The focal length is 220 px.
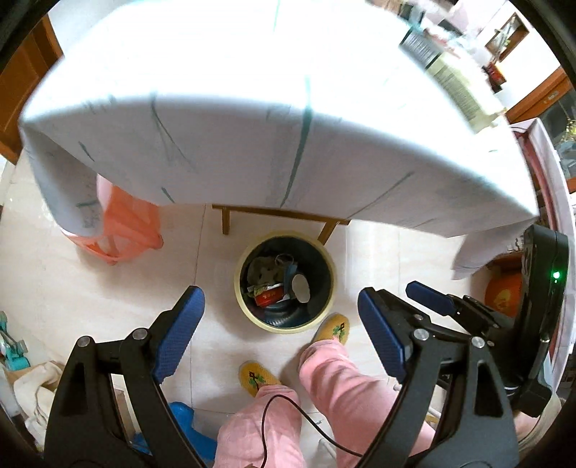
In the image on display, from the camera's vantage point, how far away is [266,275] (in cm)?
68.9

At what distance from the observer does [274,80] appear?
0.117 meters

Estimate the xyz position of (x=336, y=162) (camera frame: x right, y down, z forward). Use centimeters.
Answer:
(3.4, -4.2, 13.6)

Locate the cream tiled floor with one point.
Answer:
(90, 288)

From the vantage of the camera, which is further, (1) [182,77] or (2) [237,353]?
(2) [237,353]

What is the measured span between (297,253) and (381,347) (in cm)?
53.1

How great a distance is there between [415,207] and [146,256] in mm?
805

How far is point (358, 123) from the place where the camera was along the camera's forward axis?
118 mm

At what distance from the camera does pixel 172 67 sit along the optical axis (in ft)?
0.356

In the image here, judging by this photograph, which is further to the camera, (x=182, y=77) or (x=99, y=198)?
(x=99, y=198)

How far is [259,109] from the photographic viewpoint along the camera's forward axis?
10.9 centimetres

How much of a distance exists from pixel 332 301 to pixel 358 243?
388 mm

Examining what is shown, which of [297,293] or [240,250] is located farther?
[240,250]

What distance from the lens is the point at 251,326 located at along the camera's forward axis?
69.9cm

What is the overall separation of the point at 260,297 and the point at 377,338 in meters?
0.620

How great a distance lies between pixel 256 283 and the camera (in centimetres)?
69.3

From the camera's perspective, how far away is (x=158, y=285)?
0.672m

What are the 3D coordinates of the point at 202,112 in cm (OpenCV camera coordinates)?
(-4.5, -6.3, 10.5)
